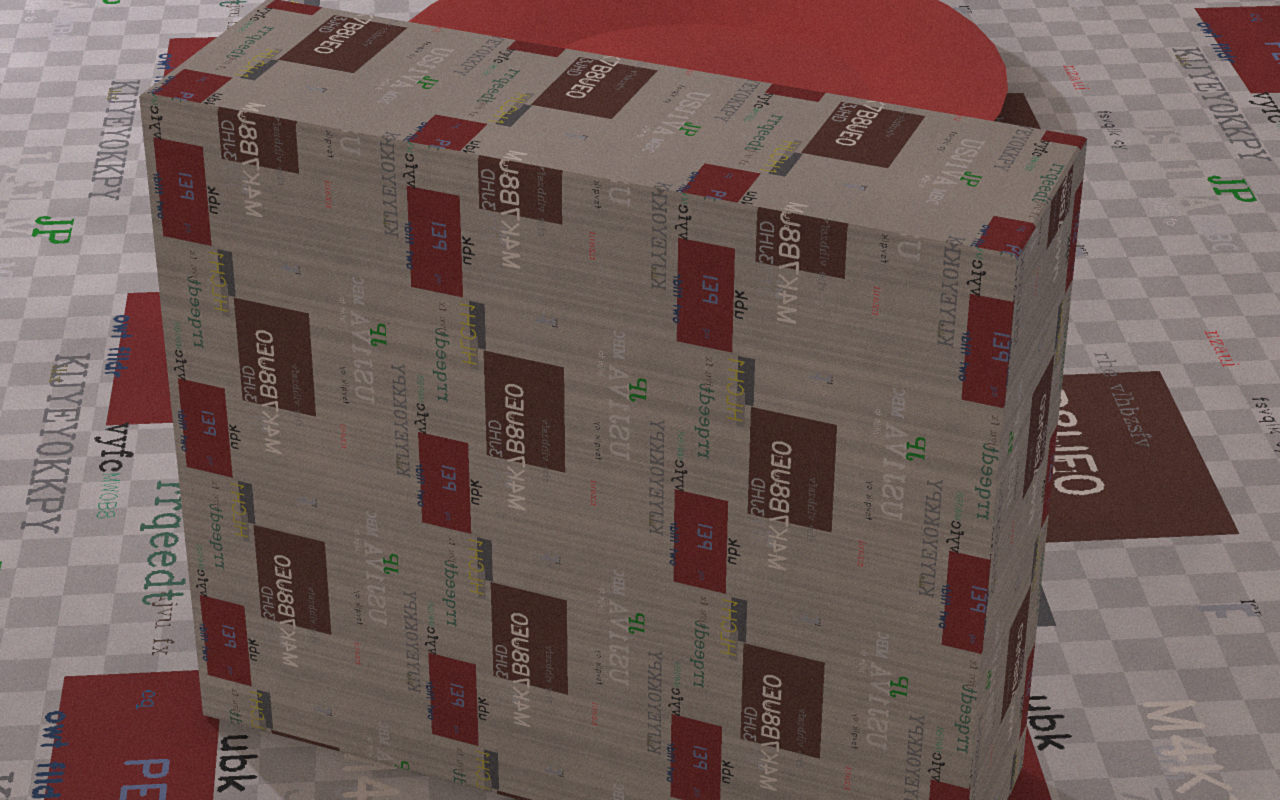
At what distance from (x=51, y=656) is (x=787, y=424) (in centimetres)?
24.6

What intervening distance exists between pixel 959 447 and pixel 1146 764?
6.16 inches

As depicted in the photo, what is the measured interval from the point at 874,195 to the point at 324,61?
0.462ft

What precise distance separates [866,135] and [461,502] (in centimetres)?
13.1

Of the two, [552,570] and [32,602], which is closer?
[552,570]

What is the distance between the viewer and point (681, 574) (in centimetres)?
61.2

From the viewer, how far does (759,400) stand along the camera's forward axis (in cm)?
57.9

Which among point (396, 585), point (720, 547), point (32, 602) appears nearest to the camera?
point (720, 547)

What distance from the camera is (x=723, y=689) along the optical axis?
0.62 meters

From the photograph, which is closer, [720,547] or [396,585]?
[720,547]

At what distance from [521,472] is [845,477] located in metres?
0.08

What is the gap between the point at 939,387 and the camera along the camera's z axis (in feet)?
1.84

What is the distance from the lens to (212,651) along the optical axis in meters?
0.68

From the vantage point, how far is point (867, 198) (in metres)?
0.56

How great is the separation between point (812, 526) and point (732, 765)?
7.6 cm

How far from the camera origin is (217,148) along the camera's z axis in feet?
1.97

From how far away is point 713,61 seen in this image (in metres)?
1.04

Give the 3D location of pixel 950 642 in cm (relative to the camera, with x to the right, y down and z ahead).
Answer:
(7.0, 5.4, 59.2)

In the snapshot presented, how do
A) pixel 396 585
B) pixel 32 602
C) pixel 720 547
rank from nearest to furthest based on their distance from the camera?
pixel 720 547 → pixel 396 585 → pixel 32 602

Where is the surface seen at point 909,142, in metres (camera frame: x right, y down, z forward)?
(0.059, -0.057, 0.582)

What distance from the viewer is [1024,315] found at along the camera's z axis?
558mm

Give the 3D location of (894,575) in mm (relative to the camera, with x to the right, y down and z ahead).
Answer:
(57, 39, 589)
